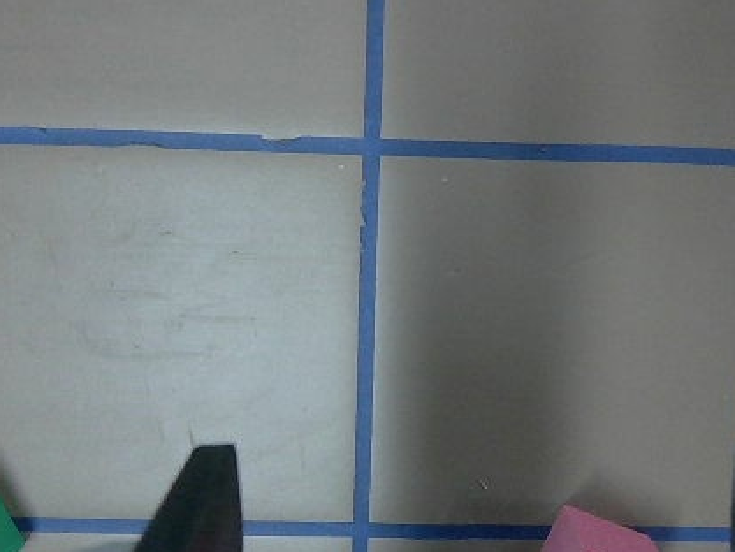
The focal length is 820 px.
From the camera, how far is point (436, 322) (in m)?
0.490

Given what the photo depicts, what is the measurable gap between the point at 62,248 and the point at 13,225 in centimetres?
3.0

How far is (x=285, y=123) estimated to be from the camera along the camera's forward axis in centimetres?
47.4

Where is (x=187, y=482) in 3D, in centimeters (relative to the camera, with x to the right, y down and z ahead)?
(-2.8, 3.2, 13.0)

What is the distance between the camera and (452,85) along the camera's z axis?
0.466m

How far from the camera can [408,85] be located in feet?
1.533

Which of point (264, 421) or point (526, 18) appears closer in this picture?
point (526, 18)

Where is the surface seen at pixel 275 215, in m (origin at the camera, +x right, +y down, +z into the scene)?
(-0.053, -0.035, 0.483)

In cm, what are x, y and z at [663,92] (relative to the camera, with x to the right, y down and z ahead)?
(17.1, -10.6, 46.2)

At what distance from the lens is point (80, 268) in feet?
1.618

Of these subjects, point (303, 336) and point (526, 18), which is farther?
point (303, 336)

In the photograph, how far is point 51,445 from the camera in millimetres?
513

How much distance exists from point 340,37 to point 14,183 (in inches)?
8.05

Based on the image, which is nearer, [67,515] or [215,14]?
[215,14]

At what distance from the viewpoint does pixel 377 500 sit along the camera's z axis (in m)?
0.511

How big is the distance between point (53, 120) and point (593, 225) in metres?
0.316

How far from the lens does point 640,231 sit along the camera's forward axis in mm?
476

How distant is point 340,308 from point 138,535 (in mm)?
189

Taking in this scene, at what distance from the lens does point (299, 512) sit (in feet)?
1.687

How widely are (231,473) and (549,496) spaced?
15.90 inches

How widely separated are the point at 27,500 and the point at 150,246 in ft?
0.579
